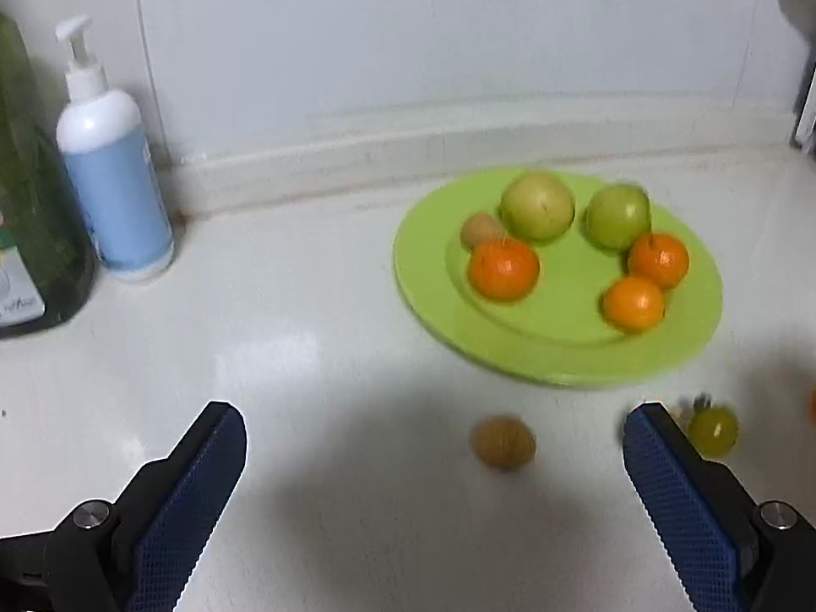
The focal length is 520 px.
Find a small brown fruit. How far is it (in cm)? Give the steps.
Location: (503, 442)
Edge pixels: (478, 458), (528, 428)
Apparent span = sqrt((528 - 478)^2 + (458 - 428)^2) = 58 px
True span: about 2.7 cm
Depth = focal length * true span / apparent span = 520 * 2.7 / 58 = 24.2 cm
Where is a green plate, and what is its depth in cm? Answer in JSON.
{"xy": [555, 336], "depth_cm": 29.5}
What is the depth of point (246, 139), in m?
0.386
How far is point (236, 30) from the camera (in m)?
0.332
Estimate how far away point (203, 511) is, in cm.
8.1
